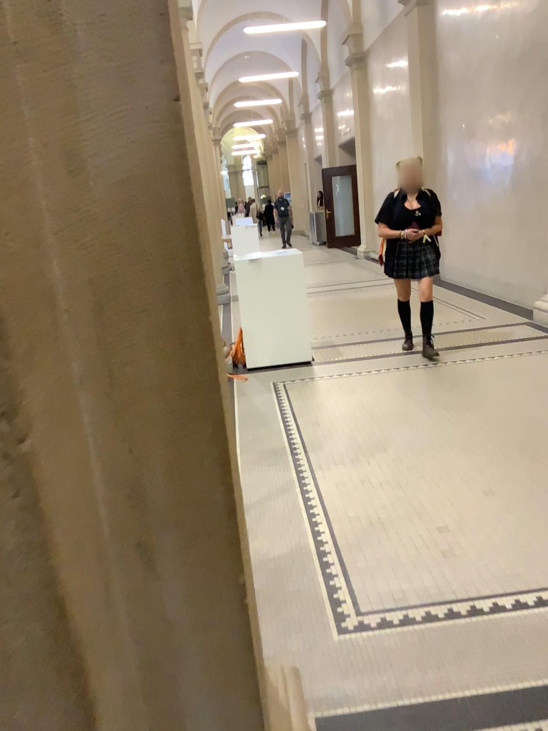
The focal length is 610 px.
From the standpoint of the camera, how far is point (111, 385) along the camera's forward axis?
2.69 feet

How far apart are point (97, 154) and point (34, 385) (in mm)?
299

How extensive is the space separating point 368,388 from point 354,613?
257 cm

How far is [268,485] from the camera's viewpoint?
320 centimetres

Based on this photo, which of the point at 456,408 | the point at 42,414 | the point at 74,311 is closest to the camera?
the point at 42,414

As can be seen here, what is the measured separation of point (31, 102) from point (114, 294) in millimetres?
243

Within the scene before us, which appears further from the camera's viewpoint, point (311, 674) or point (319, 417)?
point (319, 417)

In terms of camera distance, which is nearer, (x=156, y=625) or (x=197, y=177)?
(x=197, y=177)

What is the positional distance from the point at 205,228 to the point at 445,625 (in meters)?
1.80

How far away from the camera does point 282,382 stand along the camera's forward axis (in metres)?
4.94

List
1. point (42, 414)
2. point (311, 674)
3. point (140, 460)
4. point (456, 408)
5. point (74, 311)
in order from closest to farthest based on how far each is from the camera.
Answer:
point (42, 414) < point (74, 311) < point (140, 460) < point (311, 674) < point (456, 408)

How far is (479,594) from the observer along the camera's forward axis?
2195 mm

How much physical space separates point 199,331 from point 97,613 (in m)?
0.38

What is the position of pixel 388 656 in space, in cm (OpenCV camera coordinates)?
(36, 95, 195)

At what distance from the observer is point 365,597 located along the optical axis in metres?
2.25

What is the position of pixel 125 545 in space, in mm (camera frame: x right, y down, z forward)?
(-218, 265, 881)

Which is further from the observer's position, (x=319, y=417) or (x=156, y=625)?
(x=319, y=417)

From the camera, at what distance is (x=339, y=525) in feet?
8.99

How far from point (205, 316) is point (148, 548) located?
36 centimetres

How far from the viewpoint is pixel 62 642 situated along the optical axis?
26.5 inches

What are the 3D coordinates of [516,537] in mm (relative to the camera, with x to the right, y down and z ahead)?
(1001, 719, 2510)

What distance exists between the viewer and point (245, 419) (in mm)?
4176

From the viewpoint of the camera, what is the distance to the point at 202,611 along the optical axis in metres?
0.92
